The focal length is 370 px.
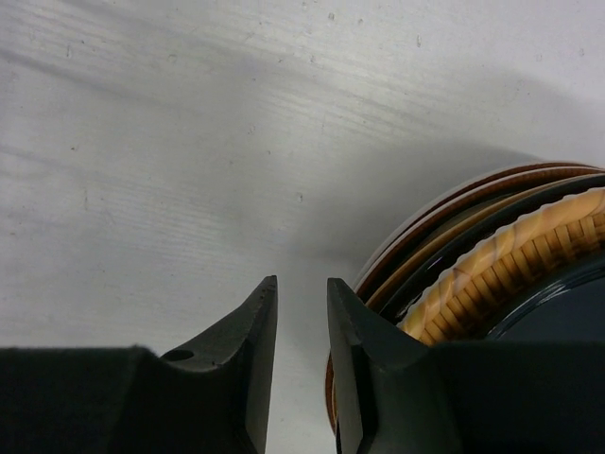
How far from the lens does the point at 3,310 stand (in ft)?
0.606

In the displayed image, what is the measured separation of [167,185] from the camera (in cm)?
17.7

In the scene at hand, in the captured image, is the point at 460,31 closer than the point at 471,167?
Yes

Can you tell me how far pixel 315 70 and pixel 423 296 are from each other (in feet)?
0.367

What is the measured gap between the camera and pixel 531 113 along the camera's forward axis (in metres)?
0.192

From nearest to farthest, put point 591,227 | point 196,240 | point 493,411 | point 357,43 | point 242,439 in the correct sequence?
point 493,411 < point 242,439 < point 591,227 < point 357,43 < point 196,240

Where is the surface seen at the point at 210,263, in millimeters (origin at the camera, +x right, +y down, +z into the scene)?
(-50, 18, 193)

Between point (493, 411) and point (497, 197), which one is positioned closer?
point (493, 411)

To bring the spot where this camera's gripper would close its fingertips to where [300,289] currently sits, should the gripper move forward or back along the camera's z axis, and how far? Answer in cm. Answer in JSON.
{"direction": "forward", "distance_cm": 5.8}

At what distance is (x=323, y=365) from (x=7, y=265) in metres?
0.176

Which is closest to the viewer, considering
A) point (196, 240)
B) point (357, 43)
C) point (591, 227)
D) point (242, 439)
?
point (242, 439)

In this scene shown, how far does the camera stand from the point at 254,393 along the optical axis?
0.081m

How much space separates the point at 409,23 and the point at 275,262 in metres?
0.132

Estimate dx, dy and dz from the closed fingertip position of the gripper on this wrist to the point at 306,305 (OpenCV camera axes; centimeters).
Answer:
(0.2, 1.9, 6.2)

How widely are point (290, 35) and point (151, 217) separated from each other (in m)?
0.106

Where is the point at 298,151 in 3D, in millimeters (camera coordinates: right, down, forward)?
(-4, -38, 181)

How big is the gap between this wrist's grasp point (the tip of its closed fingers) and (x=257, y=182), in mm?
62

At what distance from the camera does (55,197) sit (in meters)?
0.170

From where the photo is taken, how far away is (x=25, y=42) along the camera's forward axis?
14.9 cm

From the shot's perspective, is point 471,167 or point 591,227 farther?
point 471,167

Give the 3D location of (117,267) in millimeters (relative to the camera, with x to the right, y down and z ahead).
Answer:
(-96, 19, 186)

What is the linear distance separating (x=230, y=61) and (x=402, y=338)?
0.138 metres

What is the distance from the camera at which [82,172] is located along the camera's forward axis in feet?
0.554

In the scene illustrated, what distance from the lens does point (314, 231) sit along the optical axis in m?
0.196

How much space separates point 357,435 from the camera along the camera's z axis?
0.221 ft

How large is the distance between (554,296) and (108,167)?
18.6 cm

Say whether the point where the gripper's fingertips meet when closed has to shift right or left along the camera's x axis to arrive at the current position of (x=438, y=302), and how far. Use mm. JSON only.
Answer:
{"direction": "right", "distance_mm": 44}
